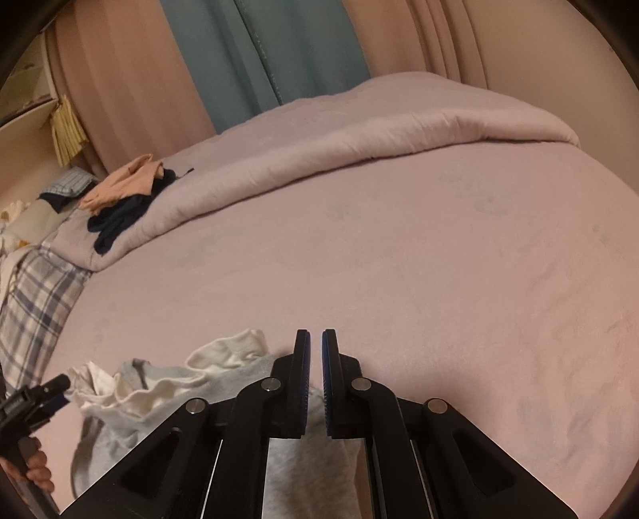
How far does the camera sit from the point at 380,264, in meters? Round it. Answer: 0.27 m
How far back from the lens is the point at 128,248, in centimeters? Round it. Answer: 59 cm
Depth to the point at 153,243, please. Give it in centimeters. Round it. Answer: 56 cm
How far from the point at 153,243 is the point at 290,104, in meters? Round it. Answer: 0.84 m
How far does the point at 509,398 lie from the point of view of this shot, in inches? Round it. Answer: 5 in
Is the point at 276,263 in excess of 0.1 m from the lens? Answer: yes
